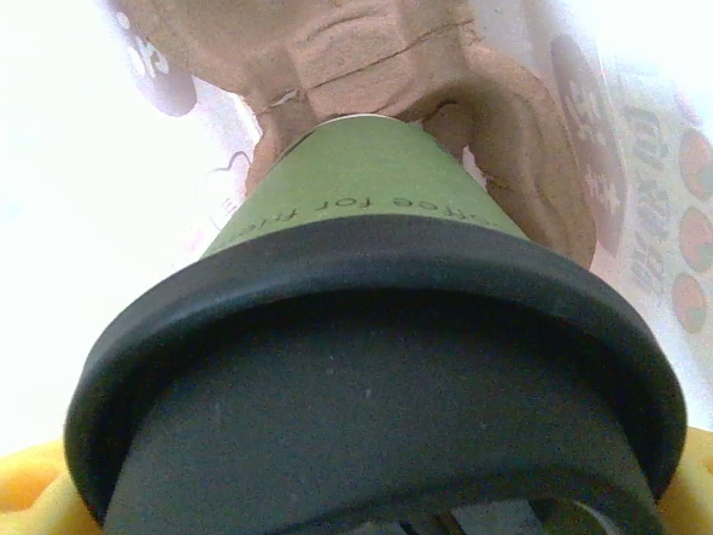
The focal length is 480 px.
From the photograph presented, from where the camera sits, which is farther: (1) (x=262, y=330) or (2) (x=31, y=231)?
(2) (x=31, y=231)

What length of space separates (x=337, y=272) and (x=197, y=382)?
0.02 m

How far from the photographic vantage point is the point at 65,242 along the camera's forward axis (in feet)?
0.73

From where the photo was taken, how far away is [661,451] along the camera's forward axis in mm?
68

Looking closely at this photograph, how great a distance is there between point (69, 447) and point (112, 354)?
0.061ft

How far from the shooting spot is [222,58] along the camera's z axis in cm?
15.0

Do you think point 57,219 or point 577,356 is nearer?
point 577,356

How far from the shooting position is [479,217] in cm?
7.8

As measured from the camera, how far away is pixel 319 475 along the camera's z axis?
4.7 centimetres

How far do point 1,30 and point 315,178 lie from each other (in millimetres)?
174

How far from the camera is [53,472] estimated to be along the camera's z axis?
0.07 meters

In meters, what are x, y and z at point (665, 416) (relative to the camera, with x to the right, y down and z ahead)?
(0.042, 0.020, 0.064)

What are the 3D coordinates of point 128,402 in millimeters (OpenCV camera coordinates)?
(-32, 19, 66)

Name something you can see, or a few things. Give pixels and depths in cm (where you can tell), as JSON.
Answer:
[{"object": "brown pulp carrier", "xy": [379, 41]}, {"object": "black lid", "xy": [379, 381], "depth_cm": 5.4}, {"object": "takeout coffee", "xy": [367, 198], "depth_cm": 7.5}]

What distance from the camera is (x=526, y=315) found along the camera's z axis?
65mm

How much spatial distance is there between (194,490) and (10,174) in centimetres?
22.1

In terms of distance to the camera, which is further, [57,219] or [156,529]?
[57,219]

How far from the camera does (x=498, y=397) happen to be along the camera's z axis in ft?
0.18
